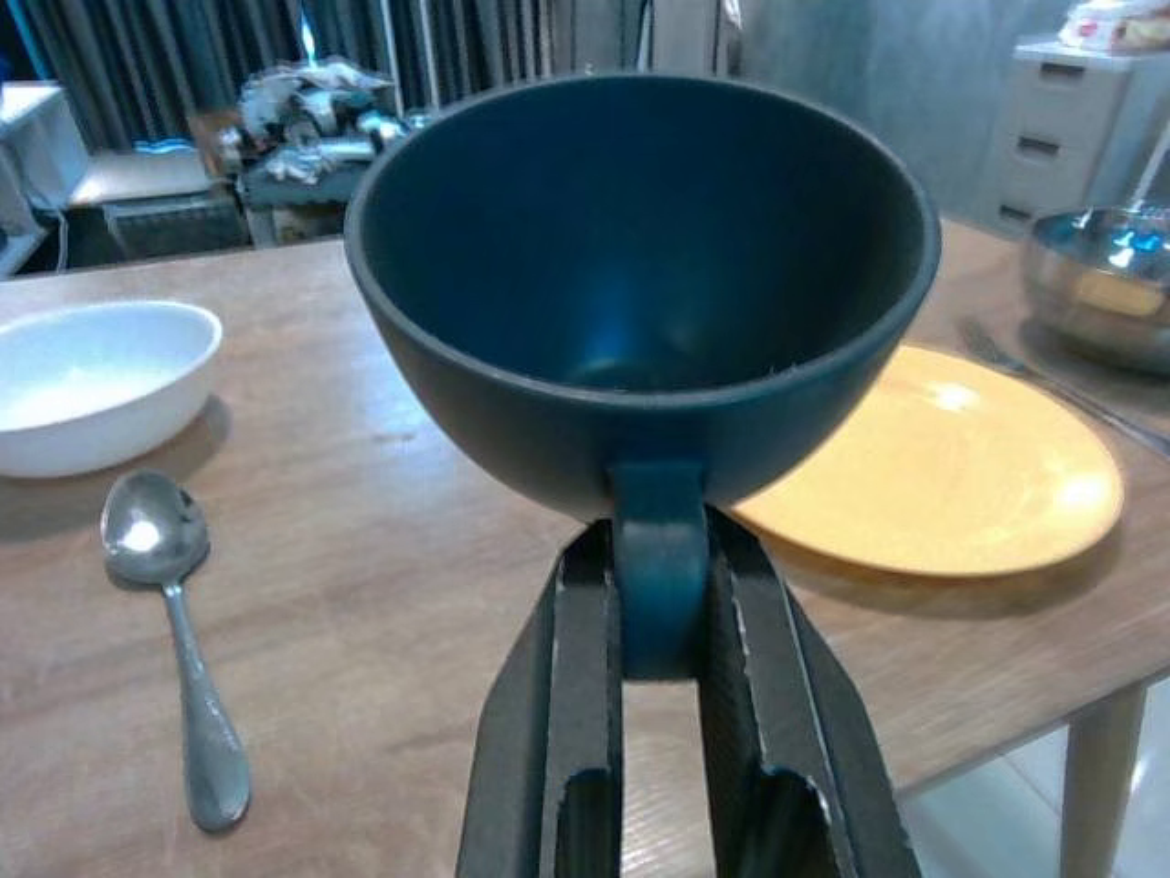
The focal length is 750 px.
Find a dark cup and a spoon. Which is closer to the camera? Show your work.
Dark cup: at (635, 284), depth ≈ 16.9 cm
Spoon: at (156, 540), depth ≈ 31.3 cm
Compare the depths: 16.9 < 31.3
Closer to the camera: dark cup
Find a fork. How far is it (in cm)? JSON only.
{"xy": [980, 346], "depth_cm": 47.2}
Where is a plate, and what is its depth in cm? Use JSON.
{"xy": [960, 474], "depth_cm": 34.6}
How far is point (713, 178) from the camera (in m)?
0.15
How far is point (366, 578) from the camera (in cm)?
30.5
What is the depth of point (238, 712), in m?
0.25
